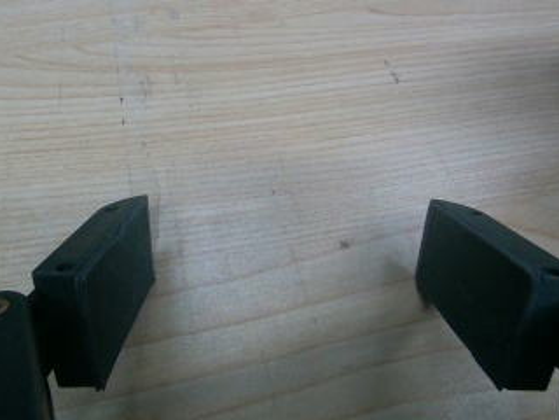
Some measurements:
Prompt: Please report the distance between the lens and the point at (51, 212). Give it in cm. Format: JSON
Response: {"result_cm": 11.1}

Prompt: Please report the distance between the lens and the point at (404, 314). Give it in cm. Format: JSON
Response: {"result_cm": 10.6}

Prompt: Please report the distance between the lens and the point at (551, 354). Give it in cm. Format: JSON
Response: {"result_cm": 6.7}

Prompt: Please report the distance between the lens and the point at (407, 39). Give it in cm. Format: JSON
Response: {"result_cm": 15.7}

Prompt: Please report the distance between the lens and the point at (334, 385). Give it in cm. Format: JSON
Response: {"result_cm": 9.6}

